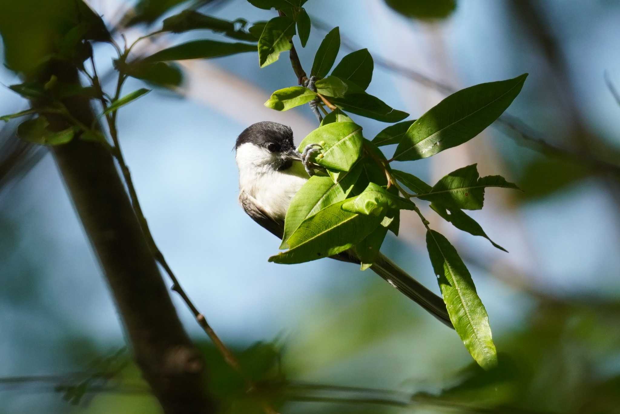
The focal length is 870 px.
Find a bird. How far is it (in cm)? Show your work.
Location: (285, 180)
Opposite edges: (236, 141), (452, 326)
Apparent span = sqrt((452 - 236)**2 + (326 - 141)**2) = 284 px
Real span ~ 11.0 cm
Depth = focal length * real span / apparent span = 870 * 11.0 / 284 = 33.7 cm
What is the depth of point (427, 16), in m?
0.238
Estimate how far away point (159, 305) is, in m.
0.244
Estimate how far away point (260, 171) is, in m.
0.341
